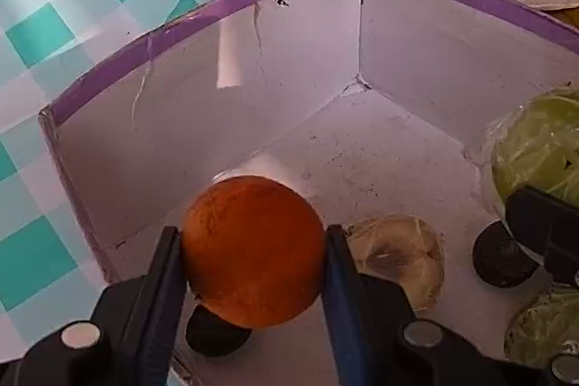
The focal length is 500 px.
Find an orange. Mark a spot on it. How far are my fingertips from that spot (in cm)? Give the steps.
Where the fingertips would meet: at (254, 248), depth ≈ 13.1 cm
Orange: at (250, 235), depth ≈ 10.6 cm
Ahead = object depth - fingertip depth = 10.6 - 13.1 = -2.5 cm
Right of the fingertips ≈ -0.1 cm
Down from the fingertips ≈ -0.9 cm
Distance = √(ahead² + right² + down²) = √((-2.5)² + (-0.1)² + (-0.9)²) = 2.7 cm
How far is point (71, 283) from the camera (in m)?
0.279
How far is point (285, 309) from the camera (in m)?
0.107
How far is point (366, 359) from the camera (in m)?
0.074
